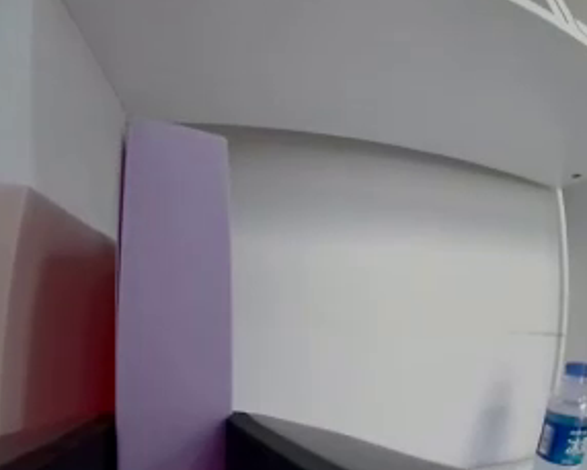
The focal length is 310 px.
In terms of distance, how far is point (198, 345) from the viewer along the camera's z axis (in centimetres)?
9.1

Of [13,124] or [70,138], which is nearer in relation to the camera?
[13,124]

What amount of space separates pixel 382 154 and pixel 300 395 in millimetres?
334

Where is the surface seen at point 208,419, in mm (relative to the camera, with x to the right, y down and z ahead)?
(-24, 60, 87)

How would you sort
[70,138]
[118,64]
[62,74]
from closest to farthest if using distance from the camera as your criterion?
[62,74] < [70,138] < [118,64]

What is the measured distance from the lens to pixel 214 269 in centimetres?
9.9

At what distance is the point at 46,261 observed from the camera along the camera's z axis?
104 millimetres

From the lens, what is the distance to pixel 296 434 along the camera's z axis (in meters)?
0.079

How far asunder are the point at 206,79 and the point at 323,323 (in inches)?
12.09

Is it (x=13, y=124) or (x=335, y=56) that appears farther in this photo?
(x=335, y=56)

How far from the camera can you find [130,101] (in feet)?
1.026

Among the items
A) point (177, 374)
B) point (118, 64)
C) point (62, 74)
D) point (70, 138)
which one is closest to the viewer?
point (177, 374)

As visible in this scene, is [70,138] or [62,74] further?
[70,138]

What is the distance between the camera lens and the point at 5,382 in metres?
0.075

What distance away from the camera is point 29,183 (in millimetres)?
154

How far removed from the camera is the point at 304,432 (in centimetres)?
8.1

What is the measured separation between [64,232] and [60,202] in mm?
109

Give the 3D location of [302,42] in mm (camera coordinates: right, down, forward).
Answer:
(16, -161, 252)

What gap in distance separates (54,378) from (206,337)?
91 mm

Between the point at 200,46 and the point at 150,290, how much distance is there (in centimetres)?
24.6

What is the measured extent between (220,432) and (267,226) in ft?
1.042

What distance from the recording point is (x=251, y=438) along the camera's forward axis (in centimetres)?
7.9

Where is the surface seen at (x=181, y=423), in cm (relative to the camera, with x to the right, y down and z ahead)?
(-3.2, 6.0, 8.3)
